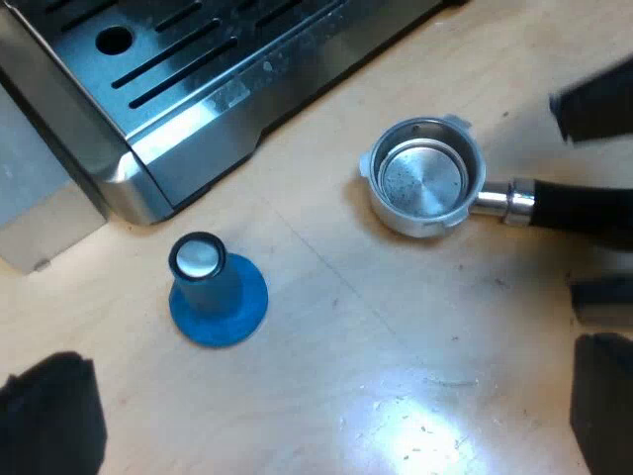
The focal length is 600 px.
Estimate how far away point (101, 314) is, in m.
0.32
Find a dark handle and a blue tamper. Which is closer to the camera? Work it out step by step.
Dark handle: pixel (568, 208), depth ≈ 31.9 cm
Blue tamper: pixel (219, 297), depth ≈ 27.7 cm
Depths: 27.7 < 31.9
Closer to the camera: blue tamper
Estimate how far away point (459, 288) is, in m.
0.33
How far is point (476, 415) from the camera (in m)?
0.30
